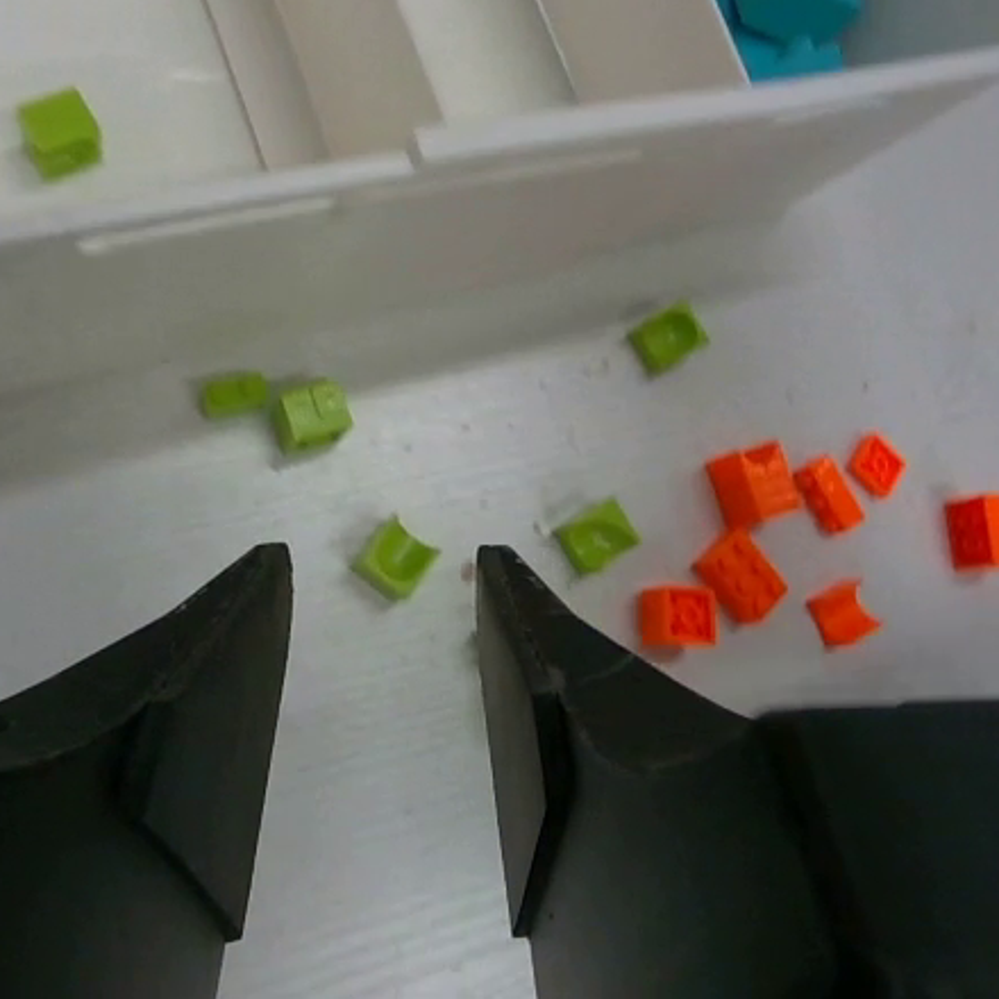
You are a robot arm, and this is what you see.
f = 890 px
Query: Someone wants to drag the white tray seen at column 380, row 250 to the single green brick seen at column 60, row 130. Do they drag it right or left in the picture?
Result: Left
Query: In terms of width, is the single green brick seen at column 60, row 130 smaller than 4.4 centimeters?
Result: Yes
